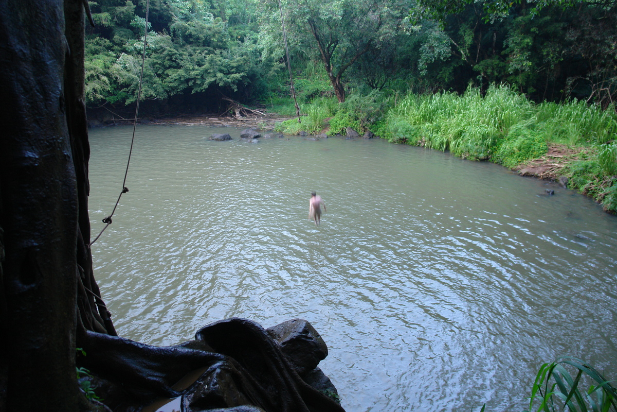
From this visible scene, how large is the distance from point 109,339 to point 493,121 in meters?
13.0

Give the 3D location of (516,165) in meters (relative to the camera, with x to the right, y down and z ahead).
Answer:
(6.17, -1.19, 10.73)

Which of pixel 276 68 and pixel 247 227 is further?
pixel 276 68

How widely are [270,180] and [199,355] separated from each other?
26.0ft

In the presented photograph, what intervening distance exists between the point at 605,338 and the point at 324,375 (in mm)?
3287

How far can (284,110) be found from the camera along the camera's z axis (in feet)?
73.4

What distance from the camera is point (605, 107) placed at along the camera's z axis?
40.6 feet

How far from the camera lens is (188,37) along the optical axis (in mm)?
21500

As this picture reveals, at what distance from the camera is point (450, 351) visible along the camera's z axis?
3910mm

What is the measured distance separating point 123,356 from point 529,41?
1638 cm

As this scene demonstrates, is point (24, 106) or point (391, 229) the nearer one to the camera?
point (24, 106)

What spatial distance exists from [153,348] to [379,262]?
13.3 ft

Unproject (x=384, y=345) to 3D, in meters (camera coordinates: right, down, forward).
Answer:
(0.84, 1.54, 3.99)

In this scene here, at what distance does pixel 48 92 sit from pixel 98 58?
20.0m

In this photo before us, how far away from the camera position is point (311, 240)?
20.9 feet

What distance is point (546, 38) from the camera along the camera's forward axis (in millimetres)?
14008

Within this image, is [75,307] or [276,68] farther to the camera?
[276,68]

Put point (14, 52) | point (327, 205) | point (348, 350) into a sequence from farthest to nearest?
1. point (327, 205)
2. point (348, 350)
3. point (14, 52)

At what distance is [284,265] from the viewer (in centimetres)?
557

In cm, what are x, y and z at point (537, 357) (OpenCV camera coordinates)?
(241, 158, 381)

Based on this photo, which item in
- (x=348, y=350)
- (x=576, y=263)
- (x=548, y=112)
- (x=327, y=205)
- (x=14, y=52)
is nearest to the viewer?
(x=14, y=52)

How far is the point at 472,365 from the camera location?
371 centimetres

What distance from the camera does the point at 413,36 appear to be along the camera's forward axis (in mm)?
16984
